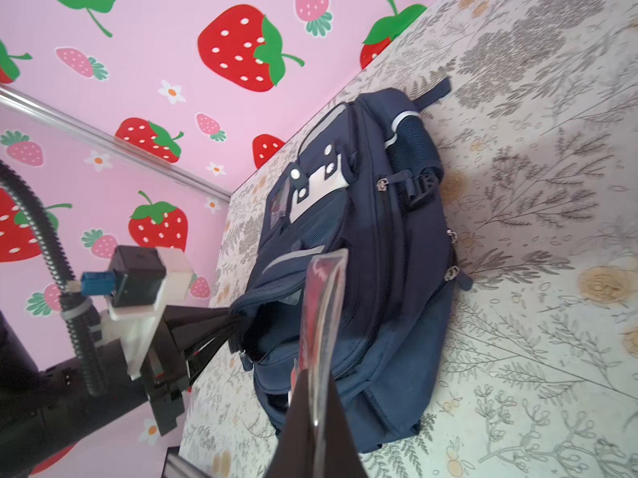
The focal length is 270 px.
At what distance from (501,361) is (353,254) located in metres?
0.154

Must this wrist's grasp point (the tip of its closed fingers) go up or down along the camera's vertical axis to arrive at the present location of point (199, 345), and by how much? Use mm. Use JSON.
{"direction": "down", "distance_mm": 43}

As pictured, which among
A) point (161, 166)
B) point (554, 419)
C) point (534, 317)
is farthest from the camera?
point (161, 166)

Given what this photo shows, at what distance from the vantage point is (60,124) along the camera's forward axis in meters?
0.714

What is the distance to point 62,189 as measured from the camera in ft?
2.288

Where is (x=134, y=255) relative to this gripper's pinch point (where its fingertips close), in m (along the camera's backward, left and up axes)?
(-0.086, 0.123, 0.038)

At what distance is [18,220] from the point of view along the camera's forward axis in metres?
0.627

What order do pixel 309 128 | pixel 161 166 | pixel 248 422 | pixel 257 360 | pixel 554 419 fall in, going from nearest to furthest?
pixel 554 419 < pixel 257 360 < pixel 248 422 < pixel 309 128 < pixel 161 166

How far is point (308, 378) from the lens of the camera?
88 mm

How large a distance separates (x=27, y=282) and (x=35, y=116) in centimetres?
40.9

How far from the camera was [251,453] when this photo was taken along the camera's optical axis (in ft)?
1.487

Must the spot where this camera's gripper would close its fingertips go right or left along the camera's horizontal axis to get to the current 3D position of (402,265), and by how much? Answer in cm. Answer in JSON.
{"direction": "right", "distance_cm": 8.0}

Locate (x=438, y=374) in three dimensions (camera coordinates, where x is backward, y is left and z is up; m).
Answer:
(-0.270, -0.119, -0.126)

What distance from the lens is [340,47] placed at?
1.795ft

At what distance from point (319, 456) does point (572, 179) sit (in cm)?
29.5

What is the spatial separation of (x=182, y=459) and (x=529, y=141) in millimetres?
858

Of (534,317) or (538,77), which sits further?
(538,77)

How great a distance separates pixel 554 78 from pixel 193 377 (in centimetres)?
45.1

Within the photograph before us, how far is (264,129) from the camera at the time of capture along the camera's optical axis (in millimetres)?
743

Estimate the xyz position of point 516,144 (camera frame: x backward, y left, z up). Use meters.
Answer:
(-0.278, -0.205, 0.092)

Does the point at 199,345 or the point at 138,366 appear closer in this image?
the point at 138,366

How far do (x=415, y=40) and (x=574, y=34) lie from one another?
0.241 m

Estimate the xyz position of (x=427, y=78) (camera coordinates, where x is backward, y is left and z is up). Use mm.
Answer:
(-403, -164, 229)

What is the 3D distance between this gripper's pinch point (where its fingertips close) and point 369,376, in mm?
173

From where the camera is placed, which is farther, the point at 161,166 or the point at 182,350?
the point at 161,166

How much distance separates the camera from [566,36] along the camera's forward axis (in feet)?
0.894

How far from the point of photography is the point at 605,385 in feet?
0.618
